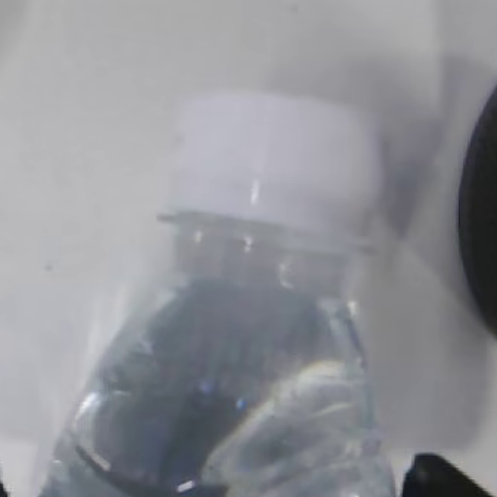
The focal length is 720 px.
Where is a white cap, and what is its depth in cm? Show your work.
Location: (267, 158)
Opposite edges: (176, 148), (381, 175)
Span in pixels = √((381 - 176)² + (175 - 148)²) = 207 px
True span ≈ 4.0 cm
Depth = focal length × true span / span in pixels = 720 × 4.0 / 207 = 13.9 cm
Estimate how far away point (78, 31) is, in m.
0.14
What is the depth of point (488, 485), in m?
0.14
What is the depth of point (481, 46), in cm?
13.4
